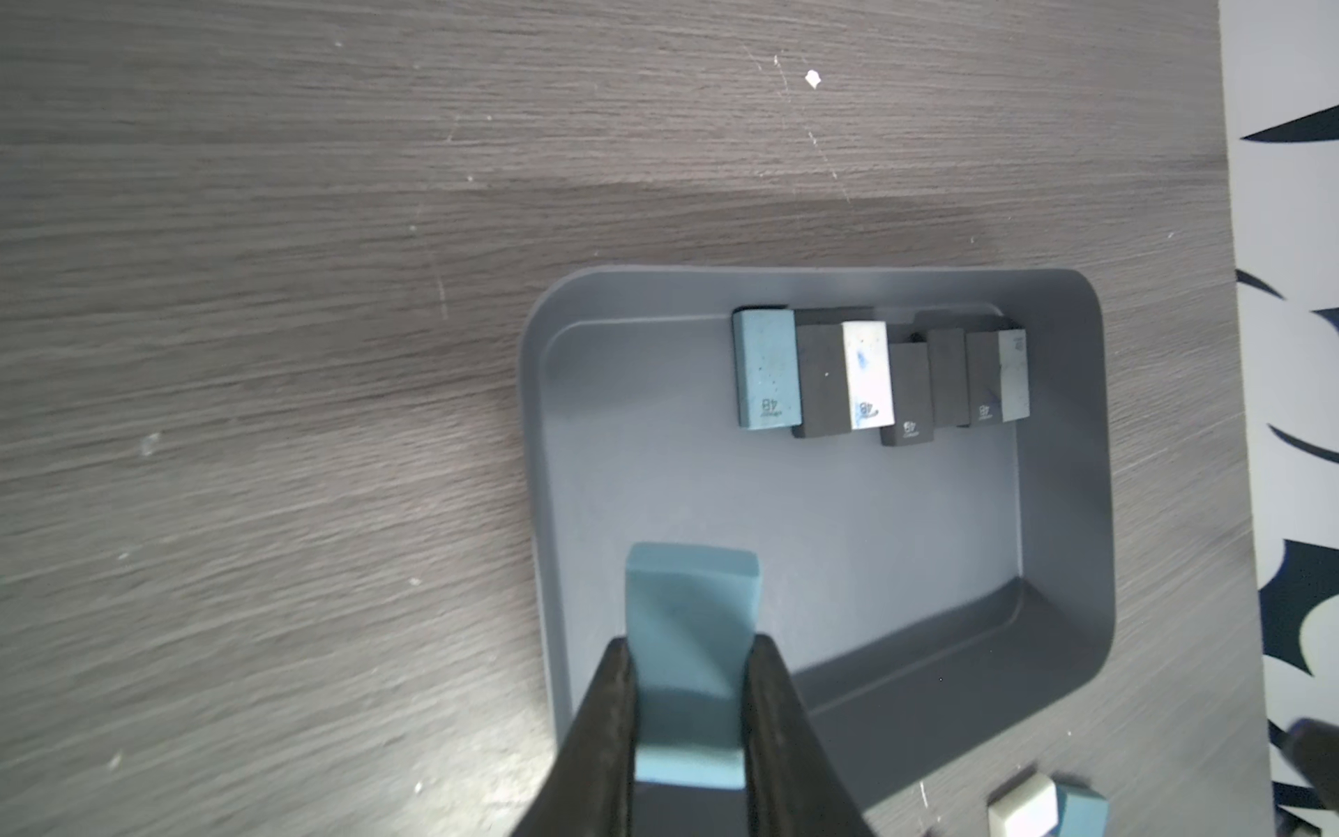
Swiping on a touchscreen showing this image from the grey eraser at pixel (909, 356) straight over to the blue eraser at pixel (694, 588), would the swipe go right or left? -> Left.
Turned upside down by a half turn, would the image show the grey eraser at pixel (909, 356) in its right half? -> No.
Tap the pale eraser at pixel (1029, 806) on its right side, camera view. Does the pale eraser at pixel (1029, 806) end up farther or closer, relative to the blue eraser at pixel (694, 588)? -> Closer.
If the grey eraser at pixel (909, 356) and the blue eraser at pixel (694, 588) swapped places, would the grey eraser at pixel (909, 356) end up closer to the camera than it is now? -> Yes.
